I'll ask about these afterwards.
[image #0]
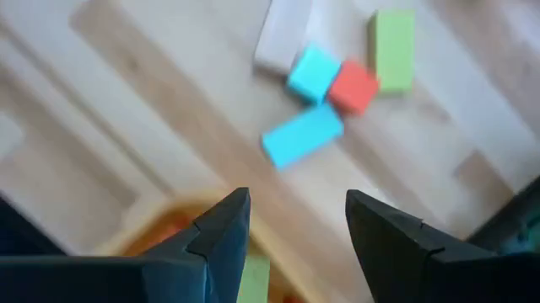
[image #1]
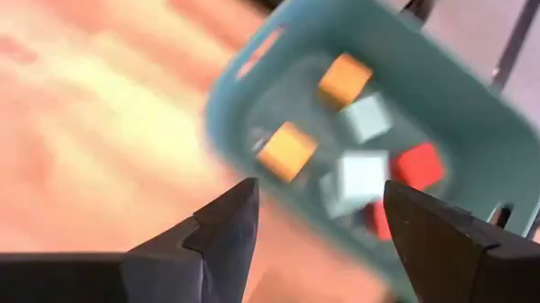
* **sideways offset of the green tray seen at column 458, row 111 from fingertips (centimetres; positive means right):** 11.0
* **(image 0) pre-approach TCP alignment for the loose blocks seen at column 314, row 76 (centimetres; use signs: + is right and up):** 1.8, 4.0
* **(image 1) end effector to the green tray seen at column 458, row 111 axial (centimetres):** 11.7
